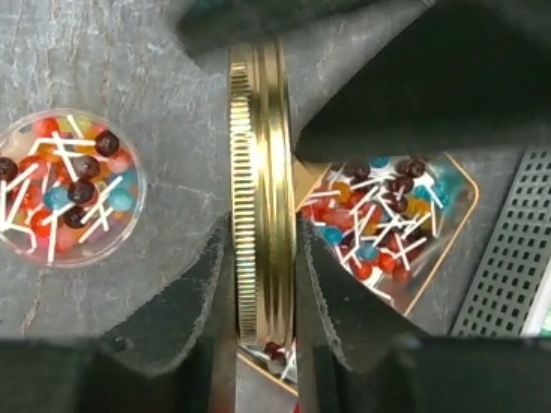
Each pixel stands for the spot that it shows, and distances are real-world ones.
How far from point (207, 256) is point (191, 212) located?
271mm

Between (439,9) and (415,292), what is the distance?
367 millimetres

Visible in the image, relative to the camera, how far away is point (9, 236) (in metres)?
0.312

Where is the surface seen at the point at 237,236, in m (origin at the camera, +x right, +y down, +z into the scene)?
(-0.008, 0.006, 0.119)

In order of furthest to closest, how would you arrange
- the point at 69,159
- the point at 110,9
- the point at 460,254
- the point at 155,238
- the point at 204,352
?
the point at 460,254, the point at 155,238, the point at 110,9, the point at 69,159, the point at 204,352

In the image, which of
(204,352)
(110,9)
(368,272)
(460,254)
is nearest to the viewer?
(204,352)

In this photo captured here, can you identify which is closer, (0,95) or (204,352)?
(204,352)

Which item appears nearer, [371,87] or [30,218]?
[371,87]

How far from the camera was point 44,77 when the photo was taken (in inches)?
13.46

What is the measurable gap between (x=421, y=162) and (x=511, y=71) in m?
0.345

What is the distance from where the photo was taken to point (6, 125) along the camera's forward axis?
338 millimetres

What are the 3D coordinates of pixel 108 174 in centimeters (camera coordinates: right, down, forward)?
(-9.4, -1.8, 33.2)

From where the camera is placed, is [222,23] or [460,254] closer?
[222,23]

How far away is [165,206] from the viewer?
383 mm

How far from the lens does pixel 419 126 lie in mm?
114

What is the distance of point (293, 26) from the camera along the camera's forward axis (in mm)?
95

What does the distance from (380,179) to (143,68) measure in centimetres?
18.6

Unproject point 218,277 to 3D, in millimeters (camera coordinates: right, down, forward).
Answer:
(-10, 13, 109)

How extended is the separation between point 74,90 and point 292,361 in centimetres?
23.6

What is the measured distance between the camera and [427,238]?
446mm

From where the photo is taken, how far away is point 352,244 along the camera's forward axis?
1.402 ft

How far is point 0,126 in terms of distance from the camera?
0.337m

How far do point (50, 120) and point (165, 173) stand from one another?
0.090m
